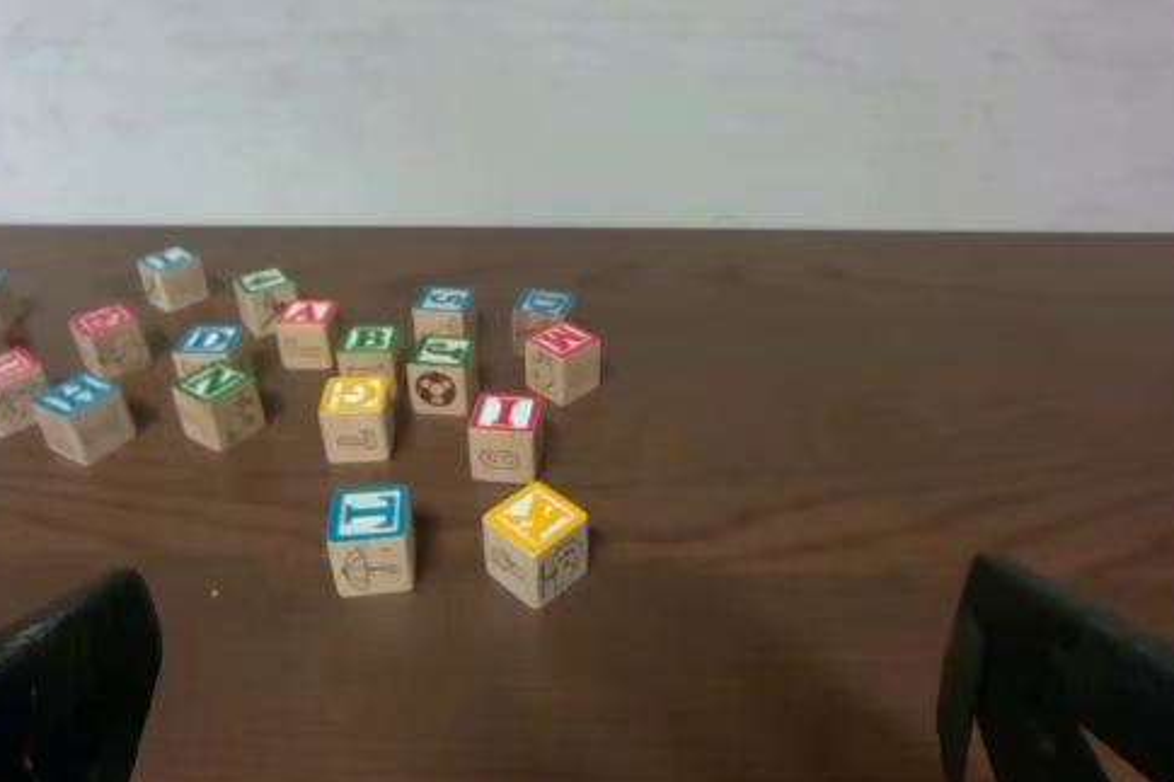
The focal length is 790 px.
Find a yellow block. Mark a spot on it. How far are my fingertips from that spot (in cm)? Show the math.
Where the fingertips would meet: at (542, 641), depth ≈ 9.5 cm
Yellow block: at (538, 524), depth ≈ 30.1 cm
Forward = object depth - fingertip depth = 30.1 - 9.5 = 20.6 cm
Right of the fingertips ≈ -0.2 cm
Down from the fingertips ≈ 3.1 cm
Distance = √(forward² + right² + down²) = √(20.6² + (-0.2)² + 3.1²) = 20.8 cm
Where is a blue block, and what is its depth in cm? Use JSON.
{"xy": [371, 521], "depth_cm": 30.4}
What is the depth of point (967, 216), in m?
0.601
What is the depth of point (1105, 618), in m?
0.073
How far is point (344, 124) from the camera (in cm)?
58.8
